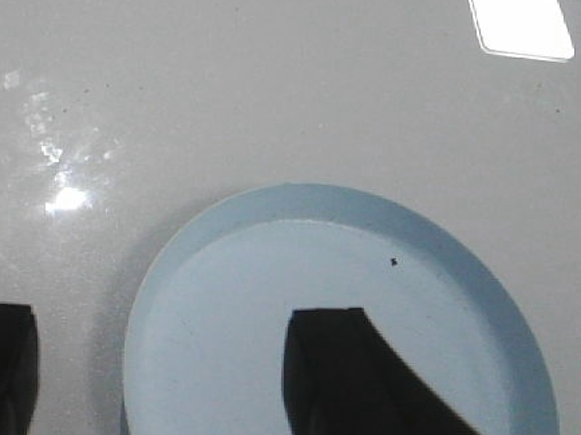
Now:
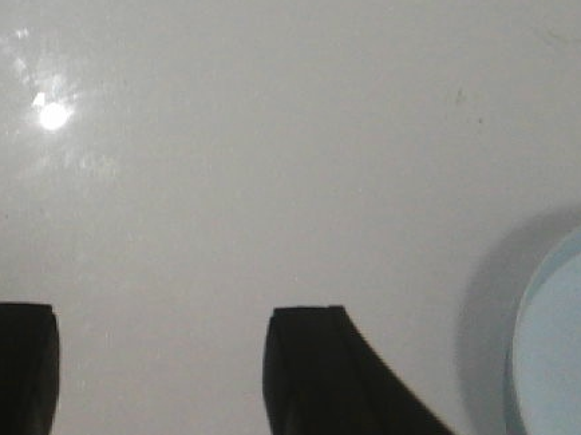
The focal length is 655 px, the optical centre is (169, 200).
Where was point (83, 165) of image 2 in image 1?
[189, 60]
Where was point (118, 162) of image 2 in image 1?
[222, 65]
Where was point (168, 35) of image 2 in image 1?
out of view
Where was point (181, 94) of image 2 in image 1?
[288, 28]
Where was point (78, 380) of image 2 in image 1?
[152, 229]
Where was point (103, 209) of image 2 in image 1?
[201, 98]
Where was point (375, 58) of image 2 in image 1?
[469, 42]
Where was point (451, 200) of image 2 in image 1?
[530, 166]
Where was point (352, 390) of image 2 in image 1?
on the gripper
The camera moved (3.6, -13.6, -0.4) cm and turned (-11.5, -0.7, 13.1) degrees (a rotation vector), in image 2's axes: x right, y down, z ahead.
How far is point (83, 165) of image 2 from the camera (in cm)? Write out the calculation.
Match in image 1: (189, 60)
Lens distortion: small
Corrected for the turn = (189, 60) rotated by (11.5, 0.7, -13.1) degrees = (148, -86)
Shift in y = -86 - 165 = -251 px
Pixels from centre = -86 - 200 = -286 px
Depth = (focal length * move down - pixels from centre * move ahead) / shift = (655 * (-13.6) - (-286) * (-0.4)) / (-251) = (-8908 - 114.4) / (-251) = -9022.4 / (-251) = 35.9 cm
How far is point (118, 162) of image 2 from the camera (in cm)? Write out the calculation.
Match in image 1: (222, 65)
Lens distortion: small
Corrected for the turn = (222, 65) rotated by (11.5, 0.7, -13.1) degrees = (184, -89)
Shift in y = -89 - 162 = -251 px
Pixels from centre = -89 - 200 = -289 px
Depth = (focal length * move down - pixels from centre * move ahead) / shift = (655 * (-13.6) - (-289) * (-0.4)) / (-251) = (-8908 - 115.6) / (-251) = -9023.6 / (-251) = 36.0 cm
